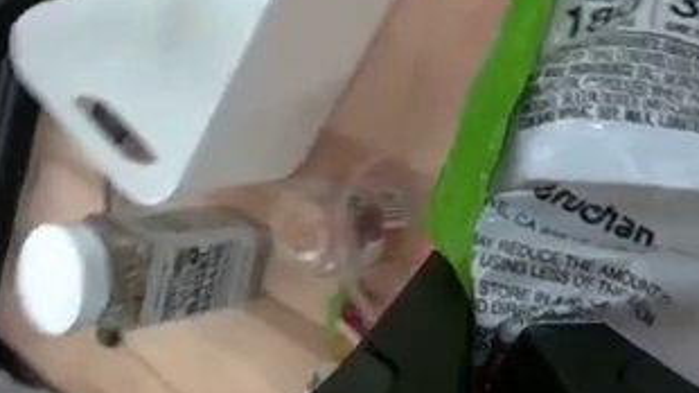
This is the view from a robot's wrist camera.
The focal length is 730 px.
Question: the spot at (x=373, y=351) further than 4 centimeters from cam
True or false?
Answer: true

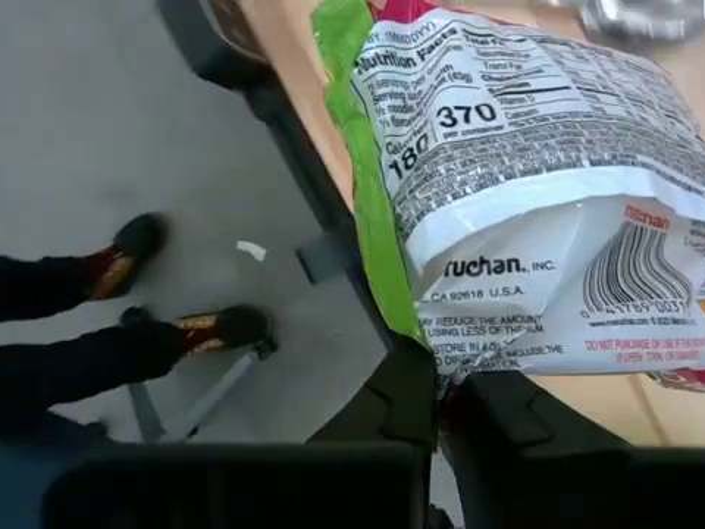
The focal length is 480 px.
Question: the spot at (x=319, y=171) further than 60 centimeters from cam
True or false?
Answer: false

